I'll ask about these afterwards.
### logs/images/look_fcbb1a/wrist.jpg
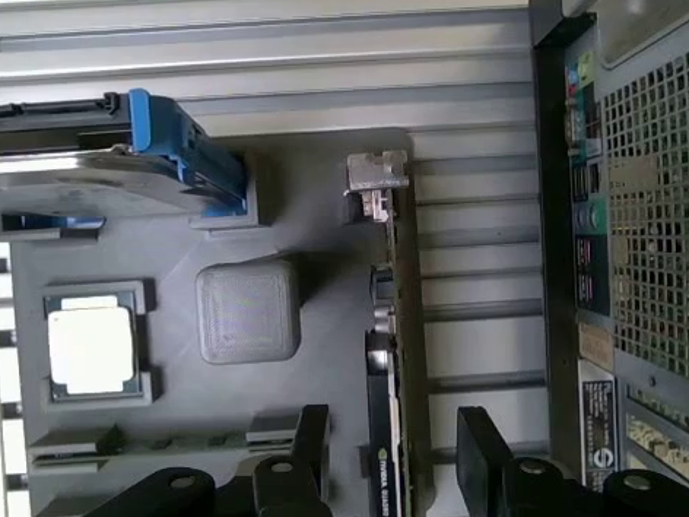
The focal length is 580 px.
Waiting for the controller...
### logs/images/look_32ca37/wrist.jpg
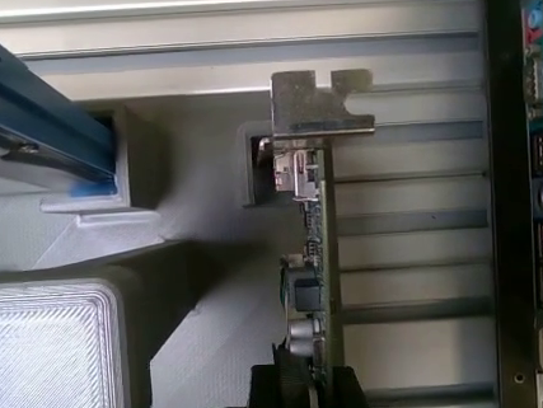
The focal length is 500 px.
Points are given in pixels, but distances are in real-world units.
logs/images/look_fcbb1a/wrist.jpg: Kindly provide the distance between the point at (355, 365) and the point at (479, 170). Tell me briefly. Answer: Roughly 4.9 in.
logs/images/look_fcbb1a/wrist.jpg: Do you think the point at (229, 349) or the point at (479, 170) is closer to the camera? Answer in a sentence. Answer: The point at (229, 349) is closer to the camera.
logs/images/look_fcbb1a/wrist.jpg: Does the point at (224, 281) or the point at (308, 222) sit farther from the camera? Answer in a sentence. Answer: It's the point at (308, 222).
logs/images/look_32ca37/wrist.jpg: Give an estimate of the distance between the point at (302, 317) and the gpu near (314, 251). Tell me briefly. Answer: Looks like 0.9 in.
